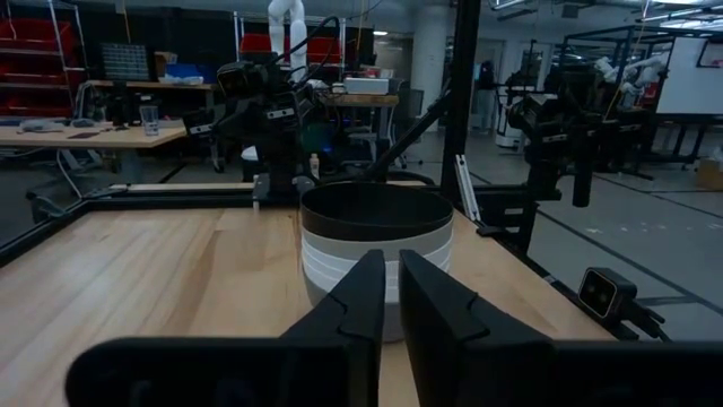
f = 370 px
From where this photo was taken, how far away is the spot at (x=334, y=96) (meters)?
Somewhere near 2.387 m.

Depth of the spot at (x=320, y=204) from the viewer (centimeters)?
Estimated at 40.8 cm.

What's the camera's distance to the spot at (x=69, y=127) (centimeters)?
I'd say 208.8 cm.

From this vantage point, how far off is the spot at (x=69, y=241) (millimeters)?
Looks like 548 mm.

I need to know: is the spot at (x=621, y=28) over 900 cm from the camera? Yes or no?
no

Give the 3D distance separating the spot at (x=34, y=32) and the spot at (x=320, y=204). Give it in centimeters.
Around 486.4 cm, point to point.

